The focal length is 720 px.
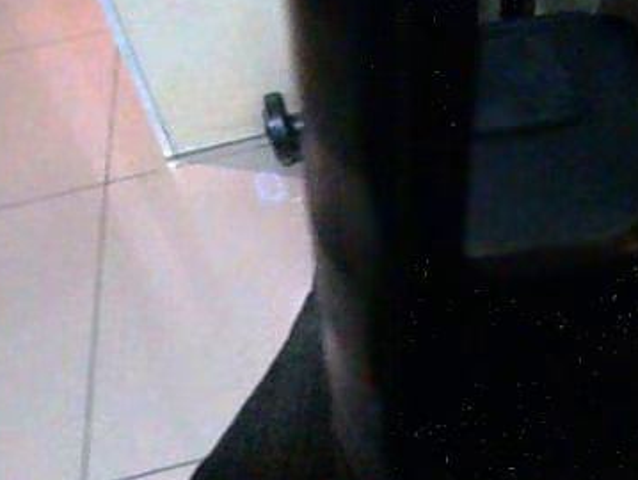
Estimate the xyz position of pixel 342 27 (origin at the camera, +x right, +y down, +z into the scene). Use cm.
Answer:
(0.2, -1.5, 5.2)

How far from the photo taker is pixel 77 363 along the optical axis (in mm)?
943

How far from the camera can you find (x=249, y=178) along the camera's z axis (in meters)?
1.12

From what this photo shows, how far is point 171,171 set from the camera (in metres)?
1.17

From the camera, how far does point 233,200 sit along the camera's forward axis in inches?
43.09

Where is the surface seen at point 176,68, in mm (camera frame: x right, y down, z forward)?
(-201, -246, 1086)

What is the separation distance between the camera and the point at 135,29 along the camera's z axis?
1.04m

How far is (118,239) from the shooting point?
1085mm

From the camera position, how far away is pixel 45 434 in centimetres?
88.3

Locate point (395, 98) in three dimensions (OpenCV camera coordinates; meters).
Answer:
(0.006, -0.010, 0.053)

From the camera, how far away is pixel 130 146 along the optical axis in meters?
1.24

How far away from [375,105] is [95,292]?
101.7 centimetres

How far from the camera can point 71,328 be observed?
3.236 ft
